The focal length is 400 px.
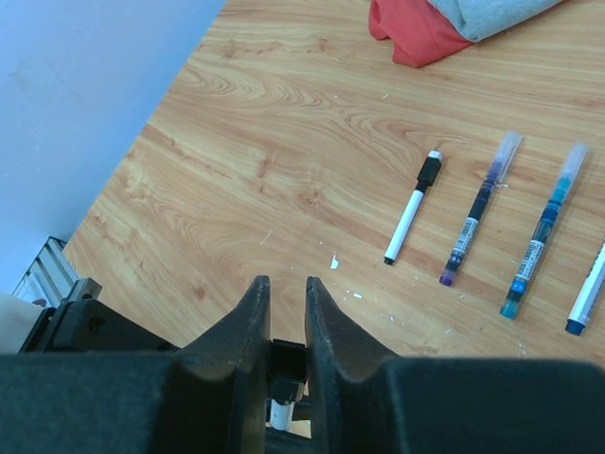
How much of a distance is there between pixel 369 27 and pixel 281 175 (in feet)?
0.66

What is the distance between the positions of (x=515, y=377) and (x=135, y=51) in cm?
78.5

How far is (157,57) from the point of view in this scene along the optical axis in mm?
712

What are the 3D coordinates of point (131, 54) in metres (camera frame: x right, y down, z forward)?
(-0.296, -0.298, 0.681)

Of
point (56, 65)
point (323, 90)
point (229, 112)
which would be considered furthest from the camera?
point (56, 65)

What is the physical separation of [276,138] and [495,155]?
257 millimetres

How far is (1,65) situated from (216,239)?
426 millimetres

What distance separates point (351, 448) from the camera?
0.04 meters

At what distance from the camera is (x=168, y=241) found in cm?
53.2

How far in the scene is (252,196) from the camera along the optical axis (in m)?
0.48

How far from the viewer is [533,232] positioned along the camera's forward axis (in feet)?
1.01

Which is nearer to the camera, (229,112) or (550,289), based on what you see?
(550,289)

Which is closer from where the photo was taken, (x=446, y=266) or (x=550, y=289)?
(x=550, y=289)

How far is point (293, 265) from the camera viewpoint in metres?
0.41

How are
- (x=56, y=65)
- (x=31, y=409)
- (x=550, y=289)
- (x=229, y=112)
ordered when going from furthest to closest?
(x=56, y=65)
(x=229, y=112)
(x=550, y=289)
(x=31, y=409)

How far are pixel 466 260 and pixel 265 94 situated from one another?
13.92 inches

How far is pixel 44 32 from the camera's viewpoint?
23.19 inches

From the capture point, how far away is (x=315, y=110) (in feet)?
1.58

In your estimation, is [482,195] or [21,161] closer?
[482,195]

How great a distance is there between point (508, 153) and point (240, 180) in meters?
0.30

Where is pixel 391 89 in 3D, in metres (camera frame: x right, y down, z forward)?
(0.096, -0.148, 0.434)

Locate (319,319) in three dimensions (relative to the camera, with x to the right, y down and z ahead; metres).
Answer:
(0.004, 0.023, 0.101)

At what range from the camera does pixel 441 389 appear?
0.03 metres
